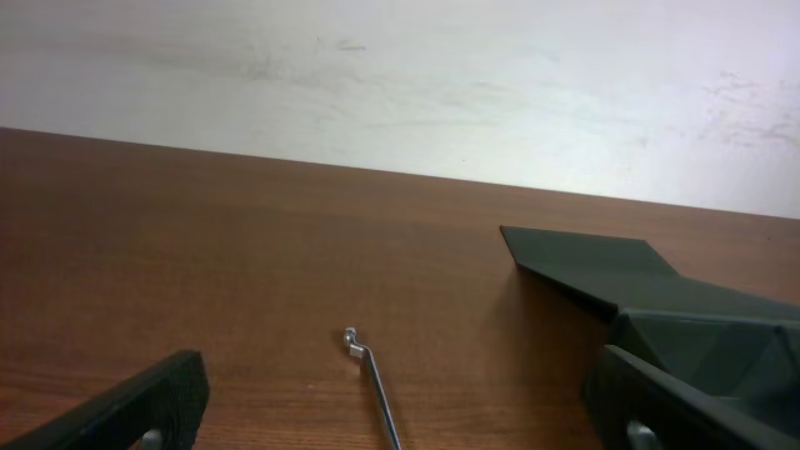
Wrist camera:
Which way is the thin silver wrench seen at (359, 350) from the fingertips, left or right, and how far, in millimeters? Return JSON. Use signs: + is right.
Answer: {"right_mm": -31}
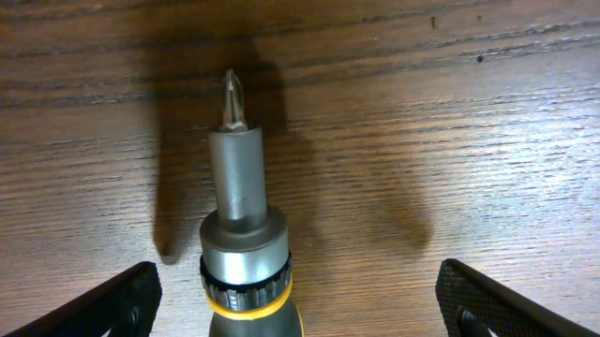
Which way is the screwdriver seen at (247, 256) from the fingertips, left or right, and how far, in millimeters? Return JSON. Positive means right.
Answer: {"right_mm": -11}
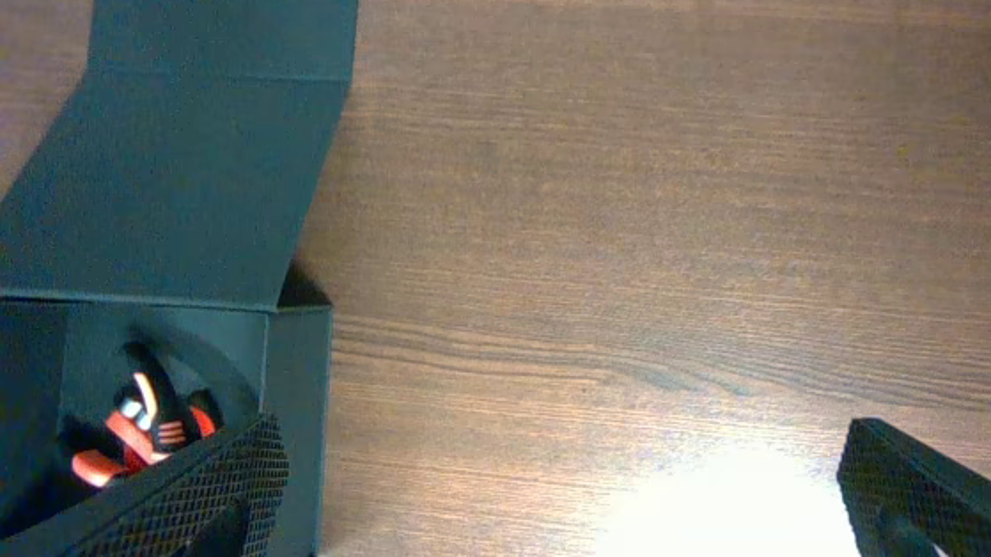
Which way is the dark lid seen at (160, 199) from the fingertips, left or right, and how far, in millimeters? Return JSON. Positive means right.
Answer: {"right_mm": -264}
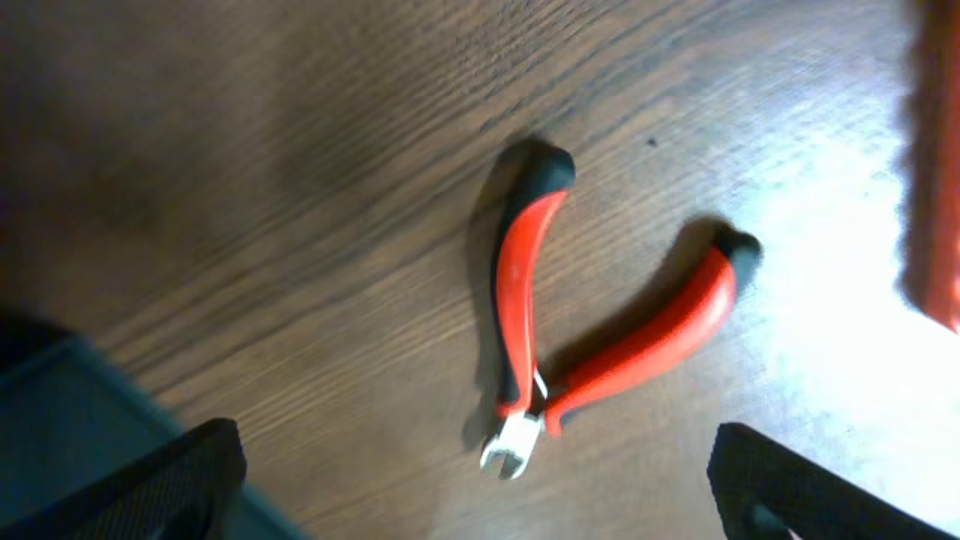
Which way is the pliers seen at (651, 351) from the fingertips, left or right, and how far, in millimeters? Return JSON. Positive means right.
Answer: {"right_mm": 53}
